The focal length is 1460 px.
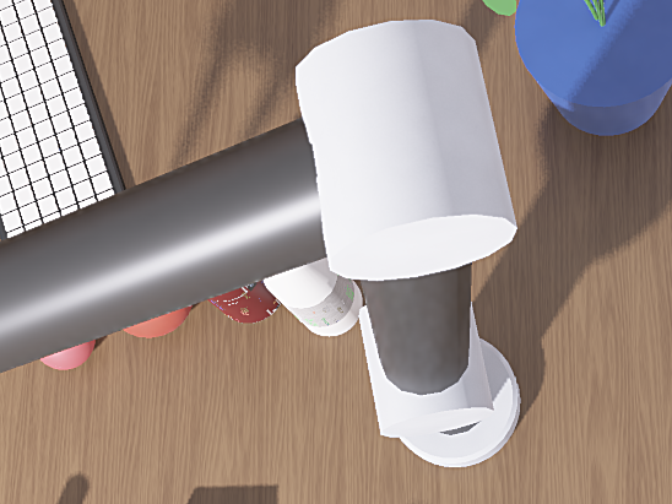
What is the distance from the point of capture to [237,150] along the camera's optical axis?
2.302 feet

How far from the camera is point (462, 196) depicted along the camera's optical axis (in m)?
0.63

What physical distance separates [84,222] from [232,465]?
2.038 ft

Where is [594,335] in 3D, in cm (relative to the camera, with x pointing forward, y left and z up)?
(128.9, -22.8, -7.4)

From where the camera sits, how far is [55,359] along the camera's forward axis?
1336 mm

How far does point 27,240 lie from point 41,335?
4.9 centimetres

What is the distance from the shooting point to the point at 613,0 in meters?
1.22

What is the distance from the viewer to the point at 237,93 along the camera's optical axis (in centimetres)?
141.9

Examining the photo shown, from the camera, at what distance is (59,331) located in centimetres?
75.5

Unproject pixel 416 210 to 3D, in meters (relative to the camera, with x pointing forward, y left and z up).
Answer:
(0.627, -0.034, 0.018)

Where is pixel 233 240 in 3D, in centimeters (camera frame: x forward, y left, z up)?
(69.1, 4.8, 0.5)

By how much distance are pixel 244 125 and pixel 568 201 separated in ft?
1.05

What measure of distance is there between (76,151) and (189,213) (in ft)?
2.45

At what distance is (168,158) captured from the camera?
4.645 feet

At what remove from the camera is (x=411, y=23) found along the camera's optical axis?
654 millimetres

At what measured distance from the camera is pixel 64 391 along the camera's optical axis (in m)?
1.38
